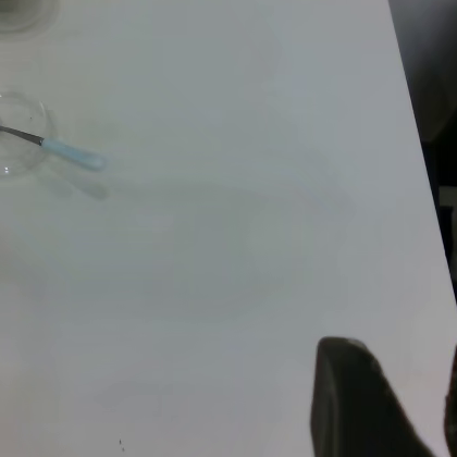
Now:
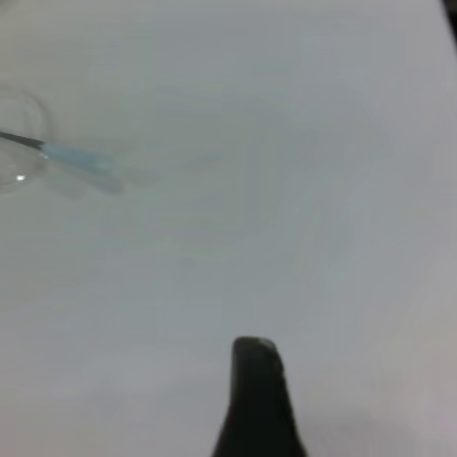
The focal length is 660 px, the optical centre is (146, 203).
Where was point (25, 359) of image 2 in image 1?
out of view
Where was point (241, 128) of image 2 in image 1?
[225, 166]
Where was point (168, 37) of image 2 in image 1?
[172, 82]
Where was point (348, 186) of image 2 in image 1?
[315, 231]
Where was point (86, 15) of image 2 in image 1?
[103, 52]
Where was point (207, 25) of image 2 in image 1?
[208, 79]
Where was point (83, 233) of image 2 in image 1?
[64, 227]
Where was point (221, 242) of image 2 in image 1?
[192, 257]
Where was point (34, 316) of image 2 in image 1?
[2, 292]
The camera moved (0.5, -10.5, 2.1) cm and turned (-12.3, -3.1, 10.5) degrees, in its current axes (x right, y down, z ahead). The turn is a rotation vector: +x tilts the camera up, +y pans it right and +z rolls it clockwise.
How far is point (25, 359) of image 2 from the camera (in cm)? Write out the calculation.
Match in image 1: out of view, so can't triangulate
Depth ≈ 46.3 cm
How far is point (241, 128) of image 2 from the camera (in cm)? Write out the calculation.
Match in image 1: (225, 166)
Lens distortion: small
Without the rotation = (225, 166) rotated by (12.3, 3.1, -10.5) degrees = (243, 2)
Disparity in y = 2 - 128 = -126 px
Pixels from centre = 2 - 203 = -201 px
Depth = (focal length · move down - pixels from centre · move ahead) / disparity = (660 · (-10.5) - (-201) · 2.1) / (-126) = (-6930 - (-422.1)) / (-126) = -6507.9 / (-126) = 51.6 cm
